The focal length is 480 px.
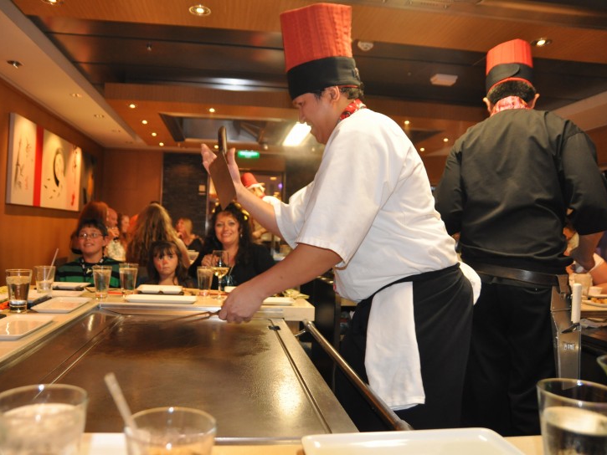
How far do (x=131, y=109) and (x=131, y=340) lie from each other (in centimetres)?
479

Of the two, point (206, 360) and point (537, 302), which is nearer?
point (206, 360)

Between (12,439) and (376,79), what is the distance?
5.19 m

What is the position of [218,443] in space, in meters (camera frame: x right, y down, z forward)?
(-0.11, 0.28, 0.63)

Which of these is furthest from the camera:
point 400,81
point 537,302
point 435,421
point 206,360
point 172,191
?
point 172,191

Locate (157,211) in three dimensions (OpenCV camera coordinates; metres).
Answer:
(-1.07, -0.12, 3.51)

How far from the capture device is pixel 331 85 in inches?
51.5

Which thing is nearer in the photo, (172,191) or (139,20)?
(139,20)

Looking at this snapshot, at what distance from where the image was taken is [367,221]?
1.08m

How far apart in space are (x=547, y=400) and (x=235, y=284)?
270cm

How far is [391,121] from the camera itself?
1199 millimetres

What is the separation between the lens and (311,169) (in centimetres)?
918

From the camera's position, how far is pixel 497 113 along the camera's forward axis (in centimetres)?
198

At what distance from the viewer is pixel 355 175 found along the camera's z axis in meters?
1.08

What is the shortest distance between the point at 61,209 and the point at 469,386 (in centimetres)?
614

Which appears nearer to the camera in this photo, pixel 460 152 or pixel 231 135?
pixel 460 152

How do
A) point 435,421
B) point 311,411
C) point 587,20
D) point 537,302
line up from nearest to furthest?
point 311,411 < point 435,421 < point 537,302 < point 587,20

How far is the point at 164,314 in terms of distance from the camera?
1.57 m

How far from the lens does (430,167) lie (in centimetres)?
846

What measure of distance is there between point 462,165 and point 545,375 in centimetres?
84

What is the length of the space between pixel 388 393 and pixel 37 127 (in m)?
5.70

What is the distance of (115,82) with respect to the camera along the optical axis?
17.2 ft

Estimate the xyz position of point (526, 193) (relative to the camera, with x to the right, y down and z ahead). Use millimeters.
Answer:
(807, -123, 1782)
